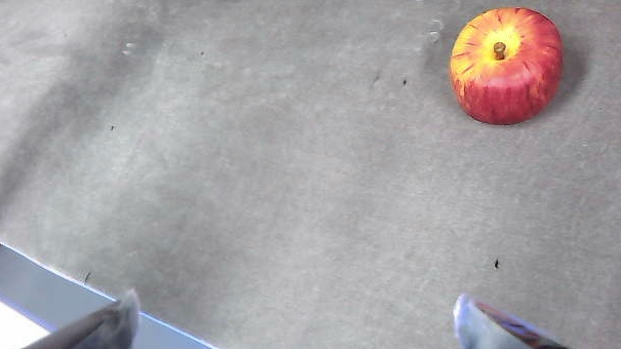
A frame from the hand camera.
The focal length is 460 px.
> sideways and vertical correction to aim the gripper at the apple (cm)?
Just 12.7cm to the right and 5.7cm up.
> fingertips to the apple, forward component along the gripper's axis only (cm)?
Looks like 18.8cm.
